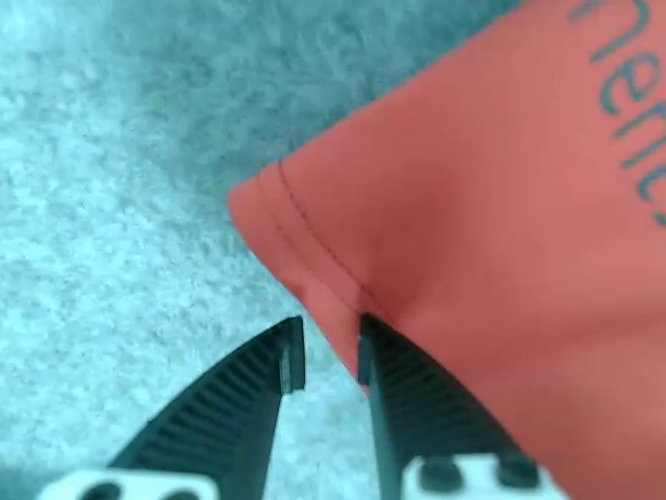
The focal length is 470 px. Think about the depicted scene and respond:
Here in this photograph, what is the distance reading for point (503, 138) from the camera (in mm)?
117

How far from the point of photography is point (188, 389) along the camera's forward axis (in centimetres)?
9.9

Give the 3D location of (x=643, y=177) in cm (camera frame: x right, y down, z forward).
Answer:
(8.1, -1.9, 12.2)

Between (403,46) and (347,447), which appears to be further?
(347,447)

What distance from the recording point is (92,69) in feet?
0.379

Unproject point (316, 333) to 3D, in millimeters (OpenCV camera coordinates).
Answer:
(-5, 26, 148)

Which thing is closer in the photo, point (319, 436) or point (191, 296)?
point (191, 296)

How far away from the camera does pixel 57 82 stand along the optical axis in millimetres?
117

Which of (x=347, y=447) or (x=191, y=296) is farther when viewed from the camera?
(x=347, y=447)

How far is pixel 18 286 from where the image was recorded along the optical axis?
0.458ft

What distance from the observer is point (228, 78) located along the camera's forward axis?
0.117 metres

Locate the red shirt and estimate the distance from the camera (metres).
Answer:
(500,208), 0.121 metres

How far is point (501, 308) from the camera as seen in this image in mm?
132

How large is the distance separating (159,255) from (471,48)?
0.100 metres

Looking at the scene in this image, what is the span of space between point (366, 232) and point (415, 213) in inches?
0.56

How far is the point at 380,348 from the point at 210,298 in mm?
56

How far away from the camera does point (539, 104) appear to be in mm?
117
